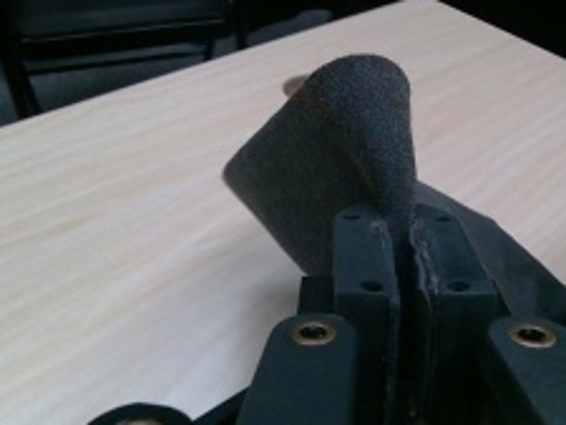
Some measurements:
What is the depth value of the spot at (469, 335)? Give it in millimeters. About 78 mm
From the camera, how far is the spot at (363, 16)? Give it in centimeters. About 56.1 cm
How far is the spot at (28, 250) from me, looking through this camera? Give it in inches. About 12.4 in
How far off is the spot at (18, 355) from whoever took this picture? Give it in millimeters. About 265 mm
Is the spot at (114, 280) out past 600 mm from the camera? No
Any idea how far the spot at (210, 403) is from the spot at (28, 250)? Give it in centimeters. About 14.0 cm
